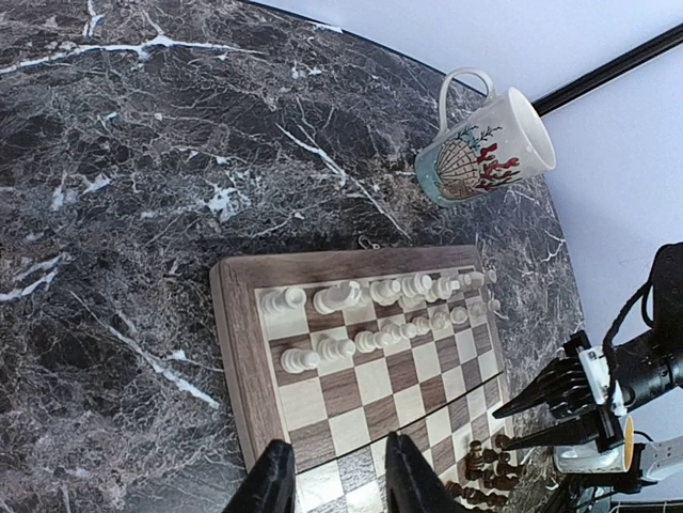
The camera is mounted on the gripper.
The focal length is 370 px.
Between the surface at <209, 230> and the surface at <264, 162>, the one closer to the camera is the surface at <209, 230>.
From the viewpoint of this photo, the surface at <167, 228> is twenty-three centimetres away.
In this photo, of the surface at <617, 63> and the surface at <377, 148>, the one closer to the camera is the surface at <377, 148>.
